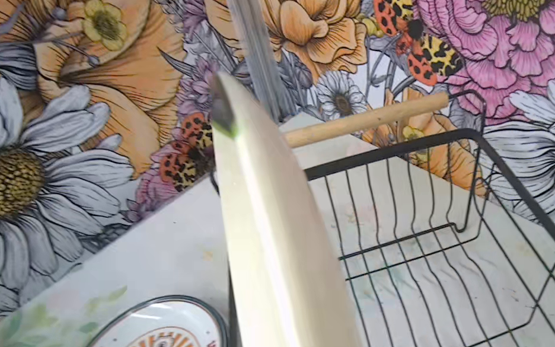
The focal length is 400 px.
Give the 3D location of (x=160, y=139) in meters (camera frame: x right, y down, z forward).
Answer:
(-0.196, -0.050, 0.798)

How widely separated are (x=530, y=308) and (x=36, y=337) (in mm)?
665

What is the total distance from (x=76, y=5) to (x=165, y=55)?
0.132m

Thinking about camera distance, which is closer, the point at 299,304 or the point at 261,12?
the point at 299,304

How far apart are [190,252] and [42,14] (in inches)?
13.78

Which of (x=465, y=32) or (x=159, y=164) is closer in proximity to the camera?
(x=465, y=32)

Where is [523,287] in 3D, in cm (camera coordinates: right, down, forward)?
(31.3, 13.5, 44.2)

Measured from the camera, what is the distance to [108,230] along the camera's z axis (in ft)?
2.591

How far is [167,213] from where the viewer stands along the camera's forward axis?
0.742 m

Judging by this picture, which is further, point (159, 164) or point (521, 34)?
point (159, 164)

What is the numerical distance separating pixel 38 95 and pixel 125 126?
119mm

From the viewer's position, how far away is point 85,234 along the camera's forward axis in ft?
2.521

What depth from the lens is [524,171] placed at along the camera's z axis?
0.495 m

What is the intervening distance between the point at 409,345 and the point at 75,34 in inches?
24.01

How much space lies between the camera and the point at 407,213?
0.590m

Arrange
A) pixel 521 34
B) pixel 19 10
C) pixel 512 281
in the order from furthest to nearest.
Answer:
pixel 19 10 > pixel 512 281 > pixel 521 34

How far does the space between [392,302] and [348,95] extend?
37.2 cm

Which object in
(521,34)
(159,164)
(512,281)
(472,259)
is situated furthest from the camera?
(159,164)

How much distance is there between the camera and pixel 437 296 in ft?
1.550

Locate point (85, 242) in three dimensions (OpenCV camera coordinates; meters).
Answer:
(-0.316, 0.118, 0.772)

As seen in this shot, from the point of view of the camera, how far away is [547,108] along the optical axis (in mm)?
430

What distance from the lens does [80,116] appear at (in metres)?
0.710

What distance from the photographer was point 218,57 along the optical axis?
817 mm
